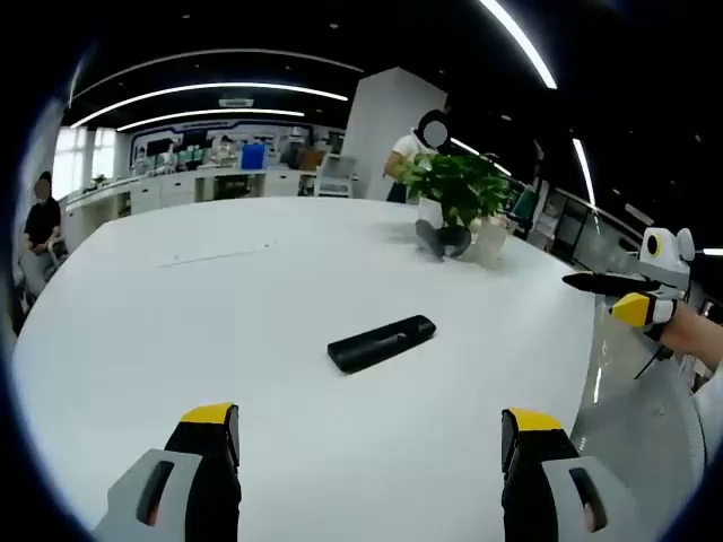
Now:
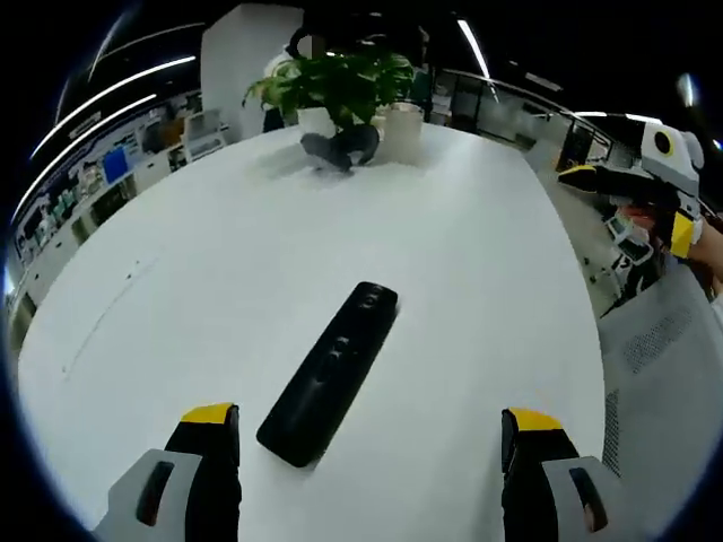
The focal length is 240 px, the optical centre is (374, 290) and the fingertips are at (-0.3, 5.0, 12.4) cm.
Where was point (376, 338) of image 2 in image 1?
[410, 343]
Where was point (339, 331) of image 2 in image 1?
[399, 330]
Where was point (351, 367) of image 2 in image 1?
[387, 348]
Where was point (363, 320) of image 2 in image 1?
[414, 331]
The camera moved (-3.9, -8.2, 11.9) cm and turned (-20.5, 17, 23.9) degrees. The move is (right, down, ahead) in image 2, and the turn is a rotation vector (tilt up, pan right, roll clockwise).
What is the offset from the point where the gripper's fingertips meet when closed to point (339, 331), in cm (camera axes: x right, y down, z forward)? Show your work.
Same point in image 1: (399, 330)
Lens distortion: small
Without the rotation = (399, 330) rotated by (20.5, -17, -23.9) degrees = (325, 246)
Shift in y = 246 - 331 = -85 px
Pixels from centre = 246 - 290 = -44 px
Depth = (focal length * move down - pixels from centre * move ahead) / shift = (240 * (-8.2) - (-44) * 11.9) / (-85) = (-1968 - (-523.6)) / (-85) = -1444.4 / (-85) = 17.0 cm
Right of the camera = (x - centre x) * depth / focal length = (339 - 374) * 17.0 / 240 = -2.5 cm
Down from the camera = (y - centre y) * depth / focal length = (331 - 290) * 17.0 / 240 = 2.9 cm
From the fingertips = (right, down, depth) - fingertips = (-2.5, 2.9, 17.0) - (-0.3, 5.0, 12.4) = (-2.2, -2.1, 4.6) cm
Would closing now pinch that exact spot? no
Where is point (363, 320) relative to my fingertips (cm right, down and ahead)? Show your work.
Same point in image 1: (414, 331)
Lens distortion: small
Without the rotation = (414, 331) rotated by (20.5, -17, -23.9) degrees = (339, 241)
Shift in y = 241 - 320 = -79 px
Pixels from centre = 241 - 290 = -49 px
Depth = (focal length * move down - pixels from centre * move ahead) / shift = (240 * (-8.2) - (-49) * 11.9) / (-79) = (-1968 - (-583.1)) / (-79) = -1384.9 / (-79) = 17.5 cm
Right of the camera = (x - centre x) * depth / focal length = (363 - 374) * 17.5 / 240 = -0.8 cm
Down from the camera = (y - centre y) * depth / focal length = (320 - 290) * 17.5 / 240 = 2.2 cm
From the fingertips = (right, down, depth) - fingertips = (-0.8, 2.2, 17.5) - (-0.3, 5.0, 12.4) = (-0.5, -2.8, 5.1) cm
Would closing now pinch that exact spot? no
